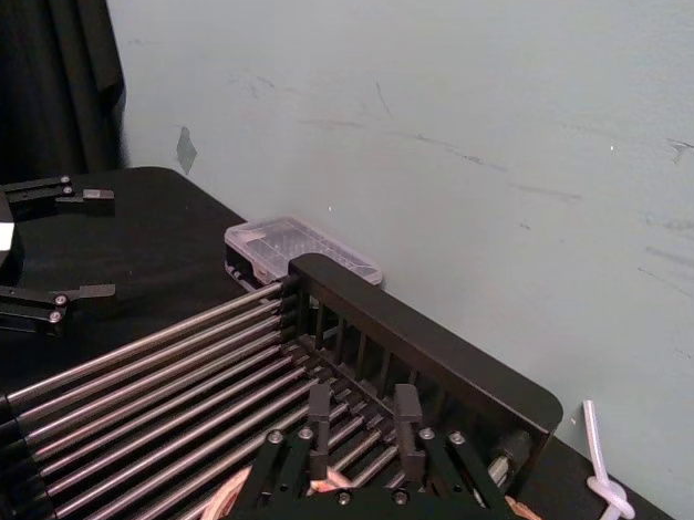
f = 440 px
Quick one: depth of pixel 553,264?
30.1 cm

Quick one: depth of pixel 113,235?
53.8 cm

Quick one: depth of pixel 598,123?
25.8 cm

